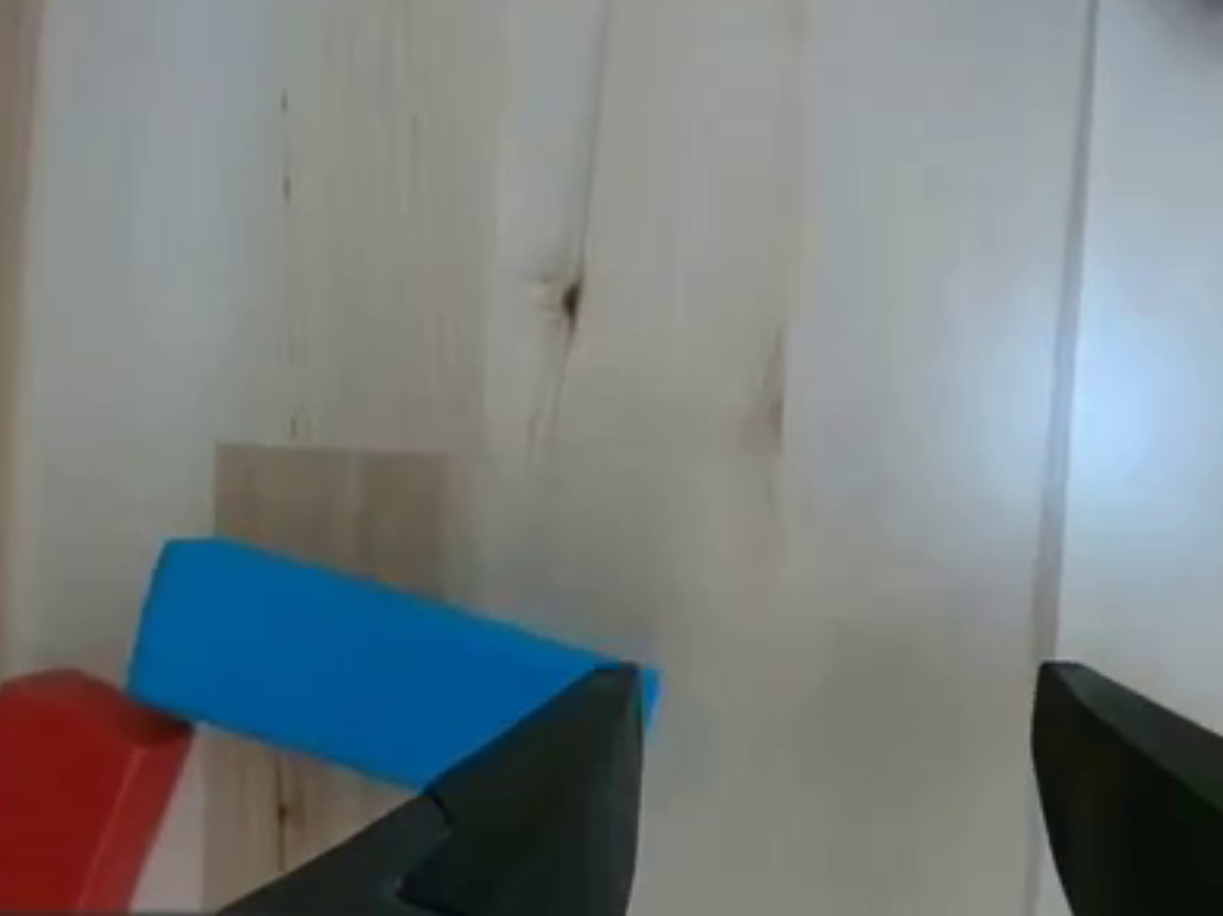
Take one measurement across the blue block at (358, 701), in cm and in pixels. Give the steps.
Actual size: about 2.7 cm
Edge pixels: (338, 765), (395, 588)
Size in the image = sqrt((395 - 338)^2 + (765 - 588)^2) = 186 px
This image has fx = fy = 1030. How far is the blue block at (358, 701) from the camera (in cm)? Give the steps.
Depth = focal length * actual size / size in the image = 1030 * 2.7 / 186 = 15.0 cm
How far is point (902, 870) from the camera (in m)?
0.16
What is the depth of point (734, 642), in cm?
15.9
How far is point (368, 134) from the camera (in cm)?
16.0
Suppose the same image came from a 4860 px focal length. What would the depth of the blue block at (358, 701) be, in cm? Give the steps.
Depth = focal length * actual size / size in the image = 4860 * 2.7 / 186 = 70.5 cm
